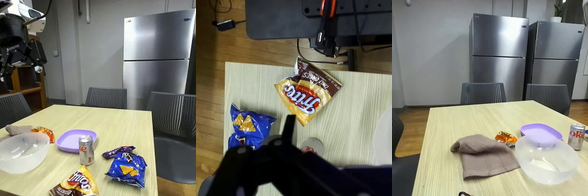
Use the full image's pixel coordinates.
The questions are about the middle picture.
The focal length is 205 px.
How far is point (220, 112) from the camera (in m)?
1.426
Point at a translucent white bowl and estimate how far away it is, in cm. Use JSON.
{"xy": [384, 137], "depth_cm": 44.3}
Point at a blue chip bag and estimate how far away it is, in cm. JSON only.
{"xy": [249, 125], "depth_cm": 50.3}
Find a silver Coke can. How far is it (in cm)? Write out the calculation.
Pixel: (313, 146)
Edge pixels: (302, 143), (324, 148)
Size in pixels = √((324 − 302)² + (148 − 143)²) = 23 px
Real size ≈ 5.6 cm
Depth = focal length × real size / size in pixels = 205 × 5.6 / 23 = 49.9 cm
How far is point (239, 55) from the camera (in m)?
1.343
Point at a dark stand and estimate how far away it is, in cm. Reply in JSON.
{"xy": [278, 19], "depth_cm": 47.8}
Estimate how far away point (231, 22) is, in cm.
132.9
